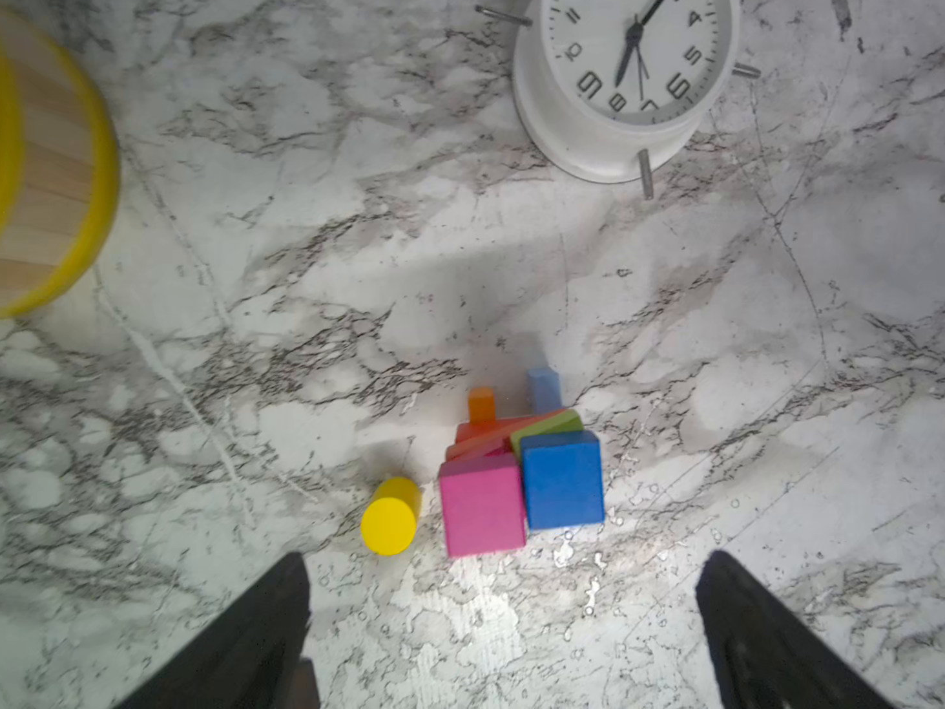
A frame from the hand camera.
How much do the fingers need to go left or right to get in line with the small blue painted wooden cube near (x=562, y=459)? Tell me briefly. 25 mm right or so.
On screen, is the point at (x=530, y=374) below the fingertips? No.
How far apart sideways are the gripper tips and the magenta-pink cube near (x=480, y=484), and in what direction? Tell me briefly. Estimate: 6 mm left.
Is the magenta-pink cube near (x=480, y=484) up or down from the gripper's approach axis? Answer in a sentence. In the gripper's own frame, the vertical direction toward the magenta-pink cube near (x=480, y=484) is down.
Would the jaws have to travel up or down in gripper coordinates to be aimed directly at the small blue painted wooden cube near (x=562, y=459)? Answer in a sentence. In the gripper's frame, the vertical direction toward the small blue painted wooden cube near (x=562, y=459) is down.
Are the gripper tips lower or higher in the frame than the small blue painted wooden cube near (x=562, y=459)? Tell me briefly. The gripper tips are lower in the frame.
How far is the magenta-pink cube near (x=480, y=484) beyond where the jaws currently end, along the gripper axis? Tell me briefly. About 59 mm, forward only.
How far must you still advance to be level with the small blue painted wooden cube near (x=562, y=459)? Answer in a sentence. The small blue painted wooden cube near (x=562, y=459) is 63 mm ahead.
